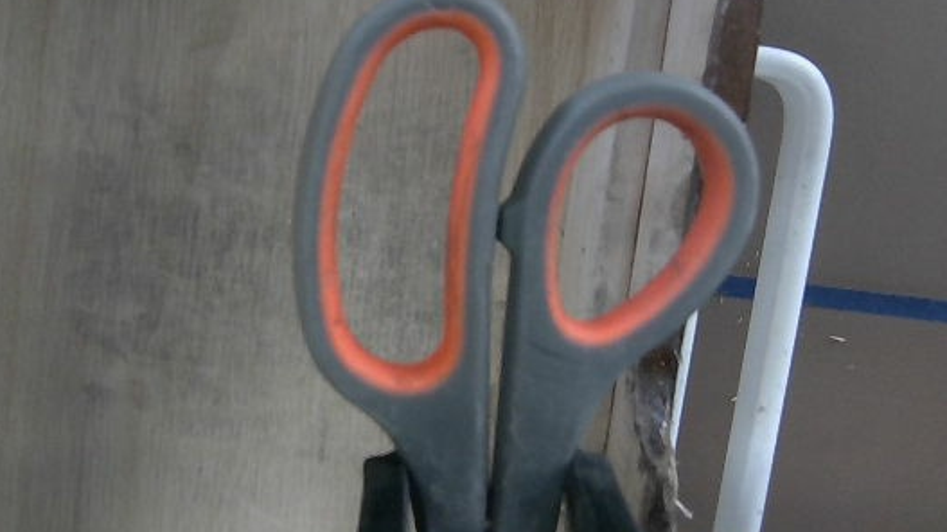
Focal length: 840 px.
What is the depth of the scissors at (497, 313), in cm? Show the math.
Real size: about 6.2 cm
Edge pixels: (297, 200), (613, 379)
Apparent size = sqrt((613 - 297)^2 + (379 - 200)^2) = 363 px
Depth = focal length * real size / apparent size = 840 * 6.2 / 363 = 14.3 cm
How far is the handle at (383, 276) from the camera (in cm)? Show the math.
Real size: about 3.3 cm
Edge pixels: (295, 269), (488, 286)
Apparent size = sqrt((488 - 295)^2 + (286 - 269)^2) = 194 px
Depth = focal length * real size / apparent size = 840 * 3.3 / 194 = 14.3 cm
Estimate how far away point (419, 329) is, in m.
0.25
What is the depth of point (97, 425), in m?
0.25
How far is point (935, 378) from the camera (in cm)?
37.4
